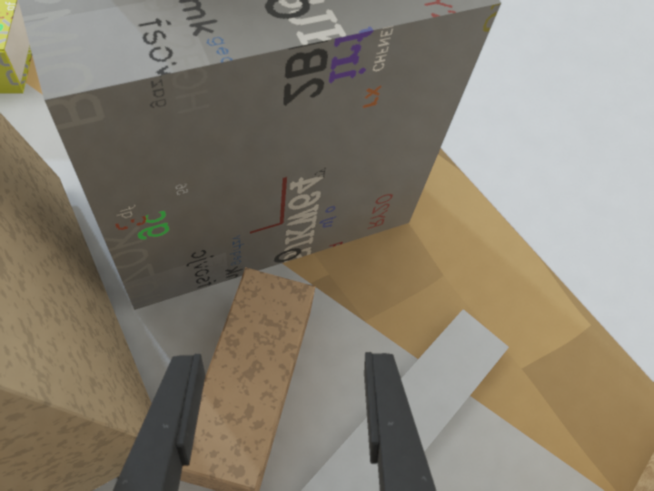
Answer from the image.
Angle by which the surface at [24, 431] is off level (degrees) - 90 deg
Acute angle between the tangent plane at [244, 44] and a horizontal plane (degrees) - 0 deg
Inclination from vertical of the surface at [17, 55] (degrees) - 0 deg
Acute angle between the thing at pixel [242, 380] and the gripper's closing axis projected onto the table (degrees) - 75 deg
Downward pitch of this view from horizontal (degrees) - 60 deg
